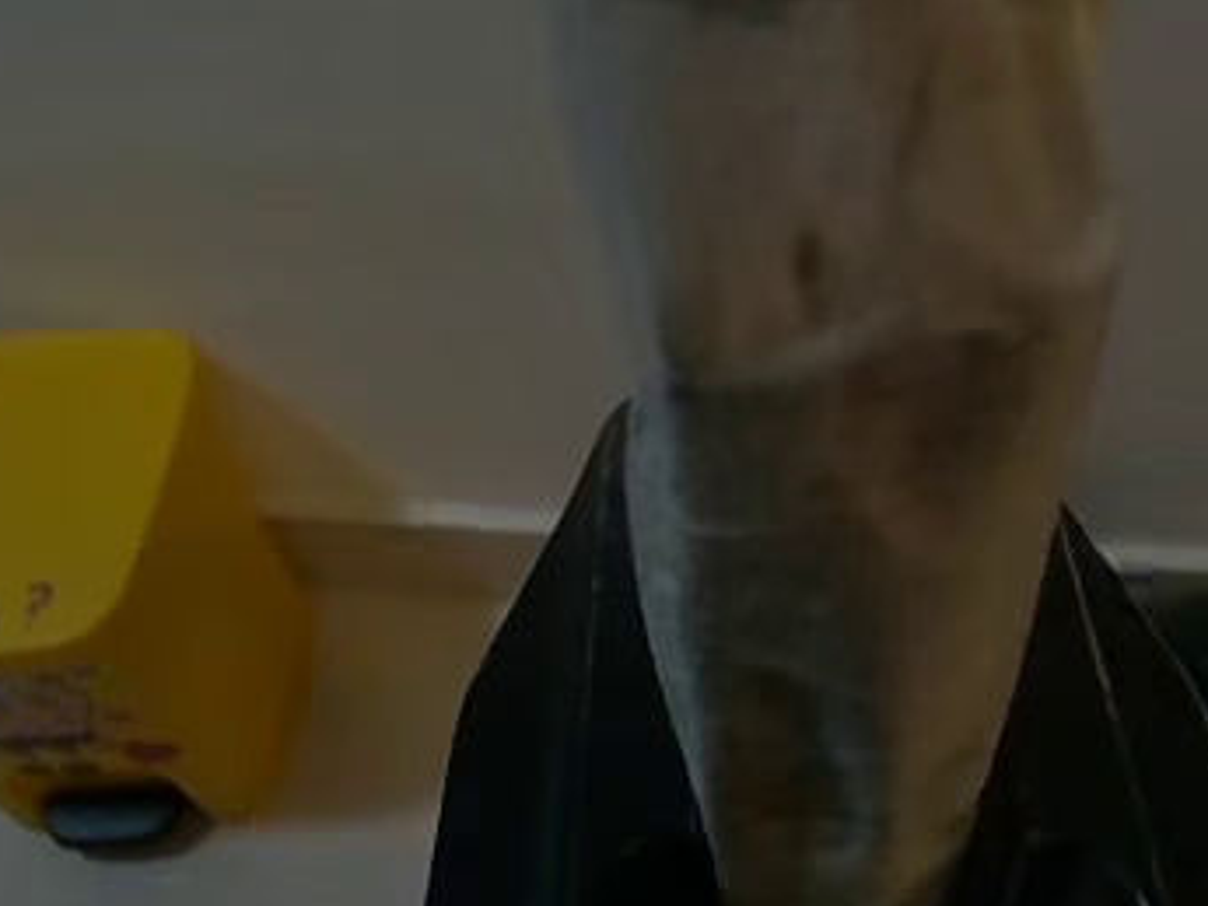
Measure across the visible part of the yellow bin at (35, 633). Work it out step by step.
True span ≈ 33.0 cm
Edges: (20, 338), (45, 820)
Apparent span = √((45 − 20)² + (820 − 338)²) = 483 px
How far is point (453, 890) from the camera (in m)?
0.06
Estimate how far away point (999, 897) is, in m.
0.07
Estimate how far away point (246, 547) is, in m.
0.96
